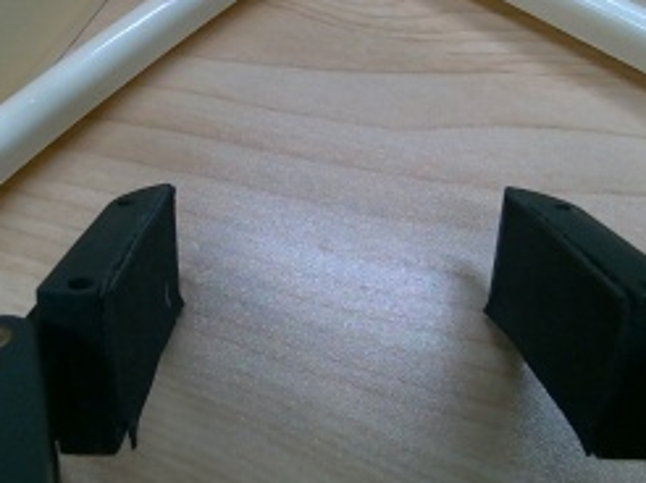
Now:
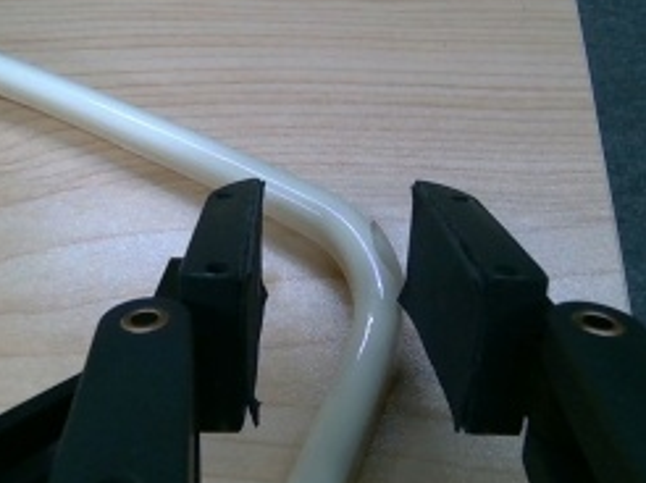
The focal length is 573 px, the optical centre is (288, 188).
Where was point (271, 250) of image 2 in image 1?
out of view
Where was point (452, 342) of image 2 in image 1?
on the gripper
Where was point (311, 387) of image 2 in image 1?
out of view
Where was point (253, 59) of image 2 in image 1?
out of view
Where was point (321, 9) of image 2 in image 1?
out of view
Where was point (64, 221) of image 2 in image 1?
[500, 102]
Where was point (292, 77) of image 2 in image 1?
out of view
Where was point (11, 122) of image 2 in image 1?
out of view
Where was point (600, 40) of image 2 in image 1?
out of view
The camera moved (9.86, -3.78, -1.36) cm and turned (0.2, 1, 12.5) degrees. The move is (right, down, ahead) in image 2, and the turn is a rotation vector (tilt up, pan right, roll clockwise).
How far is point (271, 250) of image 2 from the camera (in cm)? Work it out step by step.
In image 1: out of view, so can't triangulate
Depth: about 13.6 cm
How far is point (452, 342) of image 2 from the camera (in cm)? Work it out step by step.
In image 1: it moves with the camera, so can't triangulate
Depth: about 7.7 cm
